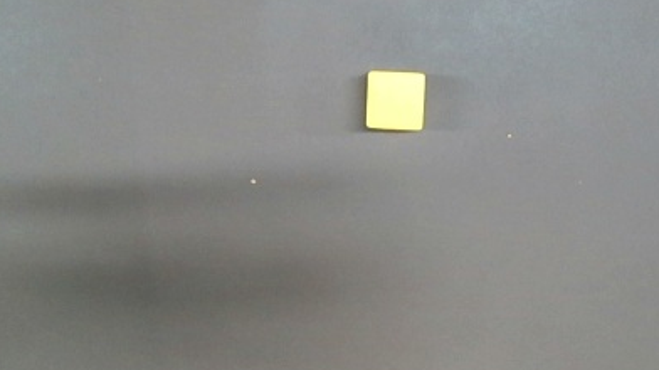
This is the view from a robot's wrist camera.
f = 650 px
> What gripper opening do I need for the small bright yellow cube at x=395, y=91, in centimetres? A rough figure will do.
5 centimetres
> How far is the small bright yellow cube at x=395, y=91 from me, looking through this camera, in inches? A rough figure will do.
22 inches
